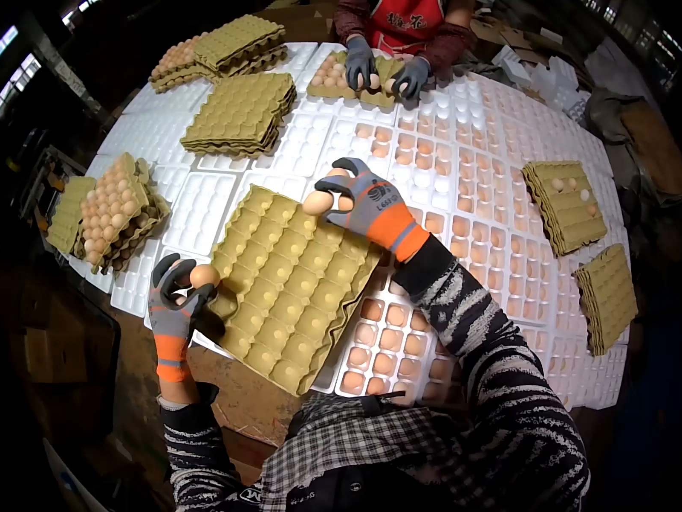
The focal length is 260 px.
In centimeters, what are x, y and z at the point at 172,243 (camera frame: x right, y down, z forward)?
(-47.7, -3.3, 62.9)

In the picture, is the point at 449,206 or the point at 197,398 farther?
the point at 449,206

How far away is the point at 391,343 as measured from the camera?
1.944ft

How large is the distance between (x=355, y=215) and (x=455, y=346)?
25.2 cm

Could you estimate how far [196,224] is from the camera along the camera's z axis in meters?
0.64

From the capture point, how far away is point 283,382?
15.34 inches

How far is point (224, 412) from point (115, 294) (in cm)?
102.8

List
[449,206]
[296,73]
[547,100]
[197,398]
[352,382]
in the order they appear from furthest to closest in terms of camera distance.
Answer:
[547,100]
[296,73]
[449,206]
[352,382]
[197,398]

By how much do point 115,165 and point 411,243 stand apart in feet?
2.76

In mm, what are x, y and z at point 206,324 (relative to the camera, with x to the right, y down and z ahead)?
(-228, 117, 394)

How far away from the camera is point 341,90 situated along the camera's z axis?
73.3 centimetres

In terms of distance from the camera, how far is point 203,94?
0.78m

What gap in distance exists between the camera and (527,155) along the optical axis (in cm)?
69.0

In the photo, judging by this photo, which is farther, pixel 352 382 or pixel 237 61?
pixel 237 61

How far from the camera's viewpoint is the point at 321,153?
26.85 inches

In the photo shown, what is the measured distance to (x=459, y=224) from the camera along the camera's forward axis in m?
0.64

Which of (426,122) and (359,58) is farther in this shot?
(426,122)

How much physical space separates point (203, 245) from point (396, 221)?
523mm

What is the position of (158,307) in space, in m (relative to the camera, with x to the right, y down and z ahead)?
(-0.251, 0.071, 0.291)

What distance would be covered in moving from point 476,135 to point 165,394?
40.33 inches

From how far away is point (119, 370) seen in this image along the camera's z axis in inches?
48.92

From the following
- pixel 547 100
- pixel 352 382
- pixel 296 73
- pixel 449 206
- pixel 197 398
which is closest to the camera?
pixel 197 398

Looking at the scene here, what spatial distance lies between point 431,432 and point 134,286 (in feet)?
2.68
